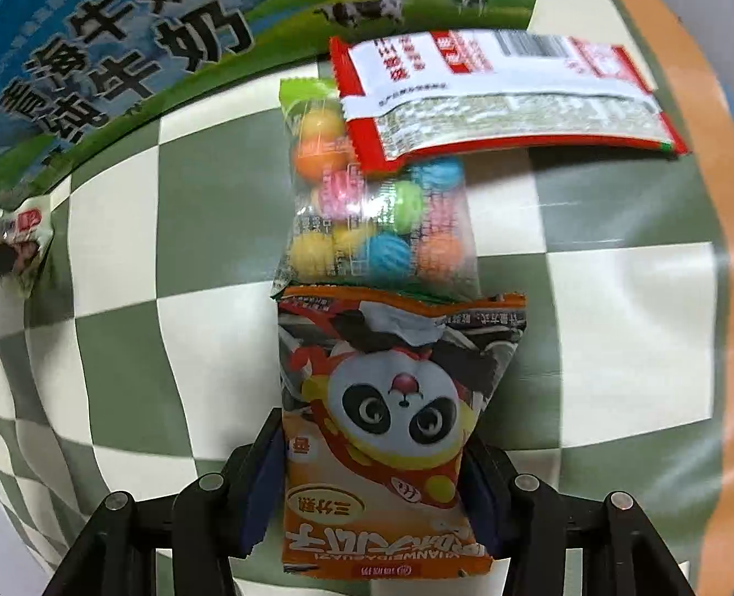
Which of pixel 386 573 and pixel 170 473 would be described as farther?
pixel 170 473

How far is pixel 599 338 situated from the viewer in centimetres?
10.8

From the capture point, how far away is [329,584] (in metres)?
0.114

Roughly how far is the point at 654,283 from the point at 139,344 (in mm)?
239

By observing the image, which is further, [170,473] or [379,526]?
[170,473]

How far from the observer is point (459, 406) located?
0.082m

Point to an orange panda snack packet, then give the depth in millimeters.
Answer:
(386, 428), 83 millimeters

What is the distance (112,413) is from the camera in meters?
0.140

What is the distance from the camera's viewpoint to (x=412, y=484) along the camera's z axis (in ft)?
0.269

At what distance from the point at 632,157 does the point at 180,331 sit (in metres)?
0.220

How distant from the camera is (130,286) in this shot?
14.5cm

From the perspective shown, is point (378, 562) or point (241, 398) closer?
point (378, 562)

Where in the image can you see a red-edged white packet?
[503,93]

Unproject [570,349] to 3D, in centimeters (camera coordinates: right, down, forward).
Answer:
(7.7, 1.8, 11.0)

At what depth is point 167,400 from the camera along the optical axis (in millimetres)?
136

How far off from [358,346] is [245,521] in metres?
0.051

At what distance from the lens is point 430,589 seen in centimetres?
10.7

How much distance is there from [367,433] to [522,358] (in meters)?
0.065

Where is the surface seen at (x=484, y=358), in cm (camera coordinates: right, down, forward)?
(3.0, 1.5, 8.3)

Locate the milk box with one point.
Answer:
[94, 60]
